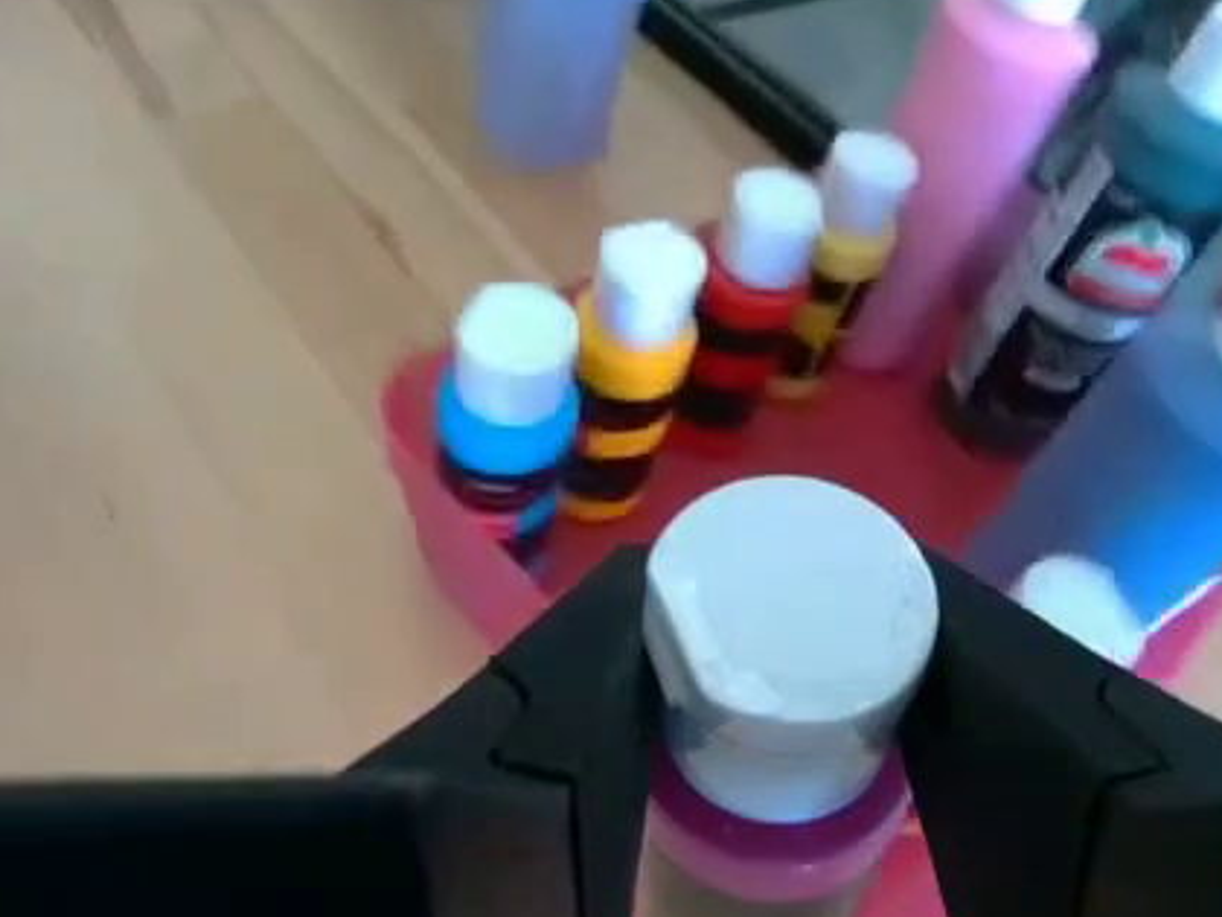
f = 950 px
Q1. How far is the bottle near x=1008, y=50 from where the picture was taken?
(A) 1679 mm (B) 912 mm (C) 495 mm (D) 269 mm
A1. (D) 269 mm

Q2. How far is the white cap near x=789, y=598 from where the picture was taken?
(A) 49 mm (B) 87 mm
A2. (B) 87 mm

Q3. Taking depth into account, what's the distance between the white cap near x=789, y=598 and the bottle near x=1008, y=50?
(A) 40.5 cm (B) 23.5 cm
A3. (B) 23.5 cm

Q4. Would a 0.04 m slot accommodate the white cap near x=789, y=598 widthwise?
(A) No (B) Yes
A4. (B) Yes

